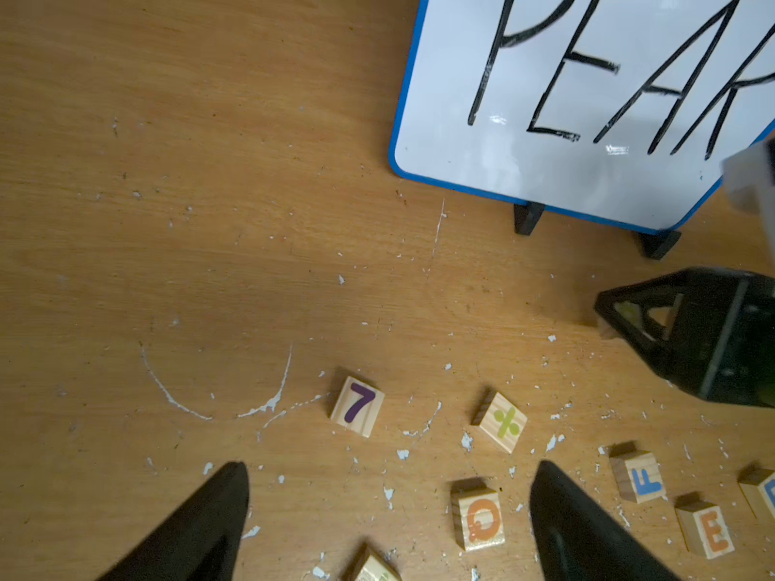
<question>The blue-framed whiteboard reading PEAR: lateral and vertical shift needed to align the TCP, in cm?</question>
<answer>Right by 16.2 cm, up by 9.3 cm</answer>
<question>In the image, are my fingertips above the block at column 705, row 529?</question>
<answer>Yes</answer>
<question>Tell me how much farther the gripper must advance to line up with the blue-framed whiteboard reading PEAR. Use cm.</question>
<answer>22.4 cm</answer>
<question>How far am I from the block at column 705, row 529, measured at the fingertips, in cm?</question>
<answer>32.9 cm</answer>
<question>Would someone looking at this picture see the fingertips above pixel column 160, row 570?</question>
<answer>Yes</answer>
